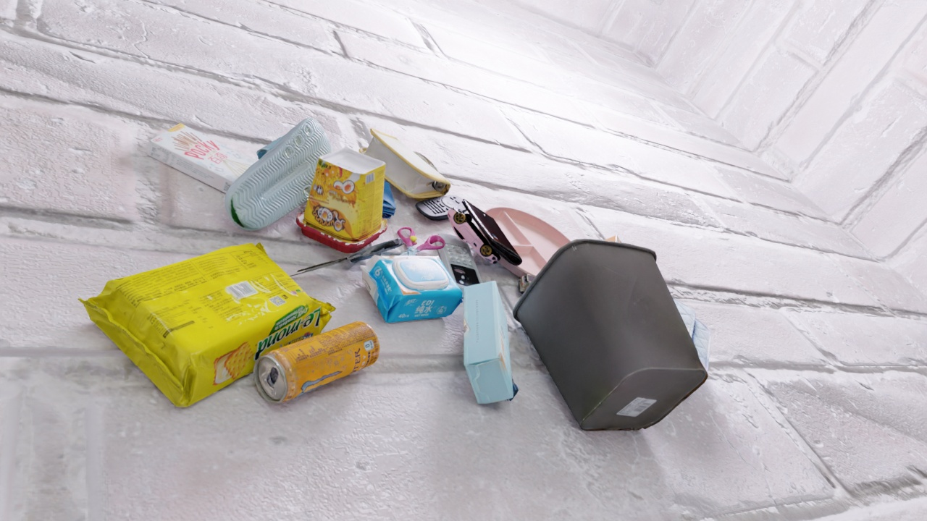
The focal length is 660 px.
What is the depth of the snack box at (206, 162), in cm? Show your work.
Edges: (156, 135), (239, 176)
True size across the view: about 14.2 cm
Size in pixels = sqrt((239 - 156)^2 + (176 - 135)^2) = 93 px
Depth = focal length * true size / size in pixels = 660 * 14.2 / 93 = 100.8 cm
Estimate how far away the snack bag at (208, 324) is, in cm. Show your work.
Edges: (81, 300), (334, 308)
True size across the view: about 29.1 cm
Size in pixels = sqrt((334 - 81)^2 + (308 - 300)^2) = 253 px
Depth = focal length * true size / size in pixels = 660 * 29.1 / 253 = 75.9 cm
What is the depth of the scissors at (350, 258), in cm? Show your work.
Edges: (292, 276), (400, 239)
True size across the view: about 16.1 cm
Size in pixels = sqrt((400 - 292)^2 + (276 - 239)^2) = 114 px
Depth = focal length * true size / size in pixels = 660 * 16.1 / 114 = 93.2 cm
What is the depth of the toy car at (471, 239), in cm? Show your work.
Edges: (451, 209), (491, 263)
True size across the view: about 11.5 cm
Size in pixels = sqrt((491 - 451)^2 + (263 - 209)^2) = 67 px
Depth = focal length * true size / size in pixels = 660 * 11.5 / 67 = 113.3 cm
